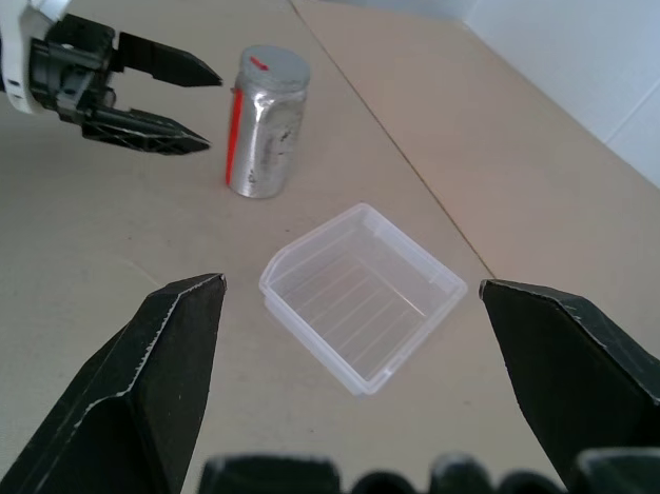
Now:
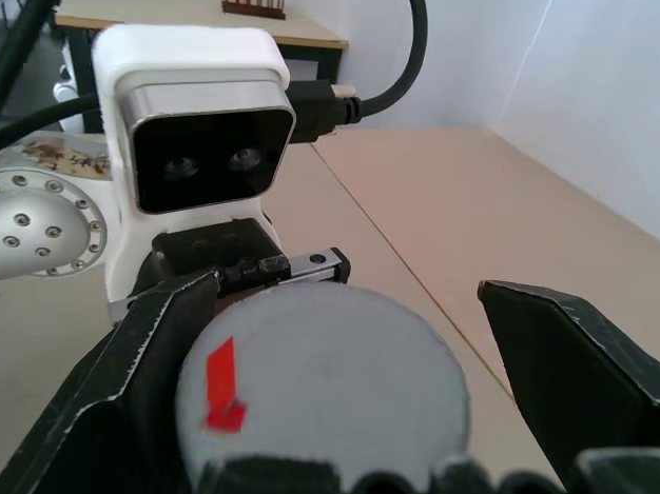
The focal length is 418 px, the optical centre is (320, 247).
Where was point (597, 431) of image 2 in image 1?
on the gripper
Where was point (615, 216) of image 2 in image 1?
[544, 103]
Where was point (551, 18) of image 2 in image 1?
out of view
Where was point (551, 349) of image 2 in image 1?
on the gripper
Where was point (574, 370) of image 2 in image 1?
on the gripper
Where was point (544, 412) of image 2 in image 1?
on the gripper
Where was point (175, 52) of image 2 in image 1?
out of view
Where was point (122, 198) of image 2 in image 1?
out of view
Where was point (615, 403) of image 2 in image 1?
on the gripper
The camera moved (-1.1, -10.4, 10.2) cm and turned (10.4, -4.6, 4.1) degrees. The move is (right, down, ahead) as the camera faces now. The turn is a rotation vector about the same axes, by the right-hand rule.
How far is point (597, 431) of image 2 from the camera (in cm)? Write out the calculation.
Match in image 1: it moves with the camera, so can't triangulate
Depth ≈ 6.5 cm
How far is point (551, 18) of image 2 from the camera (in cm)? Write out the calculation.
Match in image 1: out of view, so can't triangulate
Depth ≈ 67.2 cm
